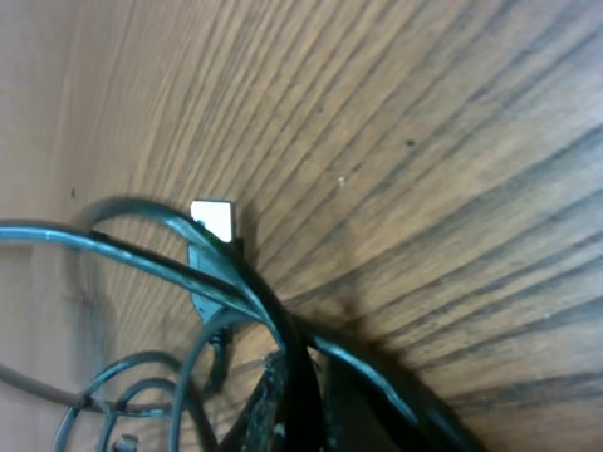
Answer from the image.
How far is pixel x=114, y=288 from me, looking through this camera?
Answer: About 0.271 m
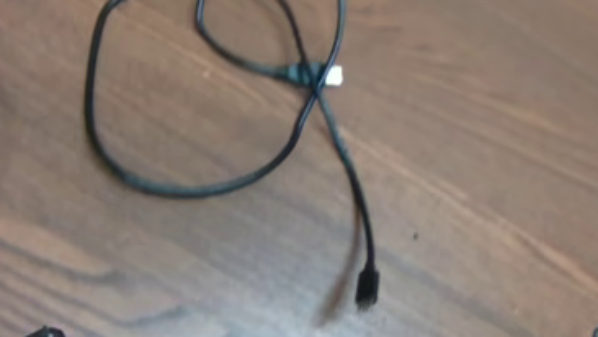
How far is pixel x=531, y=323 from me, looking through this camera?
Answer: About 0.346 m
